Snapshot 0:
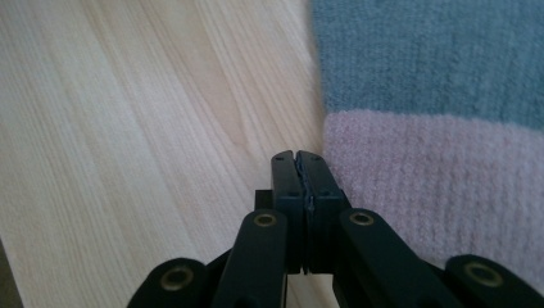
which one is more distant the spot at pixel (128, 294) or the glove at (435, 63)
the spot at pixel (128, 294)
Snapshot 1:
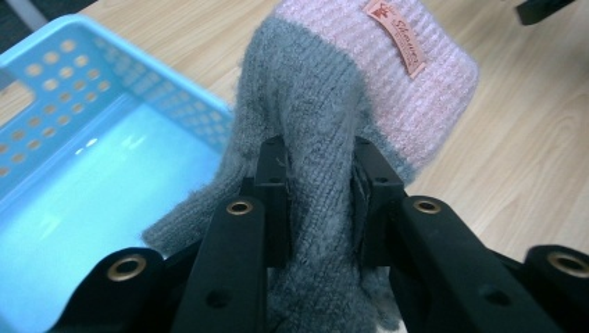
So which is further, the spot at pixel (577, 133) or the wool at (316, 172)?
the spot at pixel (577, 133)
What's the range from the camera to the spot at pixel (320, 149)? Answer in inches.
about 3.3 in
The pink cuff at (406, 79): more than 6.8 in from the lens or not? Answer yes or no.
no
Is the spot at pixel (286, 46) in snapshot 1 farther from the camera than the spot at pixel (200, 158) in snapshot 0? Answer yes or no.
no
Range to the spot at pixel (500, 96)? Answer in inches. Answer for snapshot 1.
about 12.2 in
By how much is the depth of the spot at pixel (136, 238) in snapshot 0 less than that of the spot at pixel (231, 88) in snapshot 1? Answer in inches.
7.4 in
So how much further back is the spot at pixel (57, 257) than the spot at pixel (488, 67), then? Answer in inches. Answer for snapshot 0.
about 1.0 in
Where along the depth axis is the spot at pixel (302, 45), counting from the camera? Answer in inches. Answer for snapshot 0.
about 4.9 in
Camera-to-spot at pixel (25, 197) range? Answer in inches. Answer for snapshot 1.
about 9.9 in
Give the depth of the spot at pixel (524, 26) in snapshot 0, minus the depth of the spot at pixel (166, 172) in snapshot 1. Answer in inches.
-6.1 in
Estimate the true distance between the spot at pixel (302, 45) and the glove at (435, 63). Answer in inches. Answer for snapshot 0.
about 2.2 in
